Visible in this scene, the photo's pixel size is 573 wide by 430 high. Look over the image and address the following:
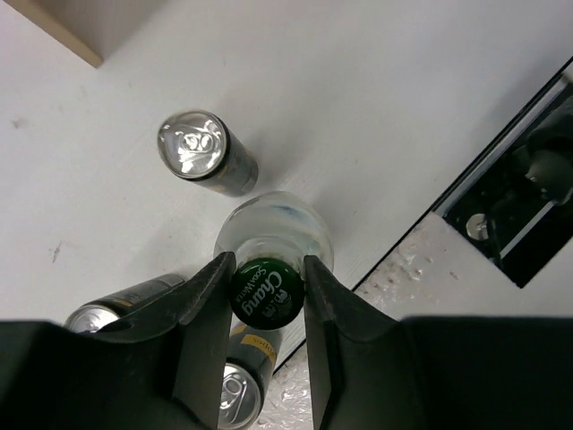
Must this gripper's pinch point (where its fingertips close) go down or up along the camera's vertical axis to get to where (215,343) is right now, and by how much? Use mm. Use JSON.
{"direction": "down", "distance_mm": 21}

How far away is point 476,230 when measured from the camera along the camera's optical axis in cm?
37.5

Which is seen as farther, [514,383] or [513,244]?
[513,244]

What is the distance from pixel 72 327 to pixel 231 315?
19.6cm

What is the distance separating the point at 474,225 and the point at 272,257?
12.68 inches

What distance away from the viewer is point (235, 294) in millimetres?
128

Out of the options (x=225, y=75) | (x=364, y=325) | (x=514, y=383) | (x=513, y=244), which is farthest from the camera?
(x=225, y=75)

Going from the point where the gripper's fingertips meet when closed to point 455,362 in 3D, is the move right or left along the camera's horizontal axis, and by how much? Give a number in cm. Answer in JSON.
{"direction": "right", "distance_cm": 2.1}

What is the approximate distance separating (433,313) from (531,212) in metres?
0.15

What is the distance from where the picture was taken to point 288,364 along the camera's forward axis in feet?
1.30

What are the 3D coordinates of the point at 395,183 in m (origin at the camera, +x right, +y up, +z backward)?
(0.125, 0.041, -0.389)

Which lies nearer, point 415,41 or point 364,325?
point 364,325

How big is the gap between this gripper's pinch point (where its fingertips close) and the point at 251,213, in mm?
43

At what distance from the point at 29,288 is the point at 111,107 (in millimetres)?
244

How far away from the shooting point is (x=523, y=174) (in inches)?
14.21

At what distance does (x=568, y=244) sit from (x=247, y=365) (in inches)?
14.15

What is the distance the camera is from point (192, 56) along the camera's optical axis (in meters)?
0.41

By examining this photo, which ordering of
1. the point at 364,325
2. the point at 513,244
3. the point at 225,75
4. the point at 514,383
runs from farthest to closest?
the point at 225,75 > the point at 513,244 > the point at 364,325 > the point at 514,383

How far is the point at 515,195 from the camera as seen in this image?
1.221ft

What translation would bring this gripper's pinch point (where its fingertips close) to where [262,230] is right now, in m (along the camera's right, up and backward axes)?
(-0.004, 0.012, -0.023)

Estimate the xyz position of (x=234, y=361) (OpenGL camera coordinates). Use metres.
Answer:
(-0.037, -0.106, -0.262)

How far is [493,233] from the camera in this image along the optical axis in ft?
1.23

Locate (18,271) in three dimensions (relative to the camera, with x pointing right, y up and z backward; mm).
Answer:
(-327, -64, -427)

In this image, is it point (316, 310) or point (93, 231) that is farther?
point (93, 231)

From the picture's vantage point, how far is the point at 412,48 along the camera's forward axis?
1.288 feet

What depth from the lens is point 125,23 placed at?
42.3 cm

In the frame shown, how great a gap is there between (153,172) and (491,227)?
0.39m
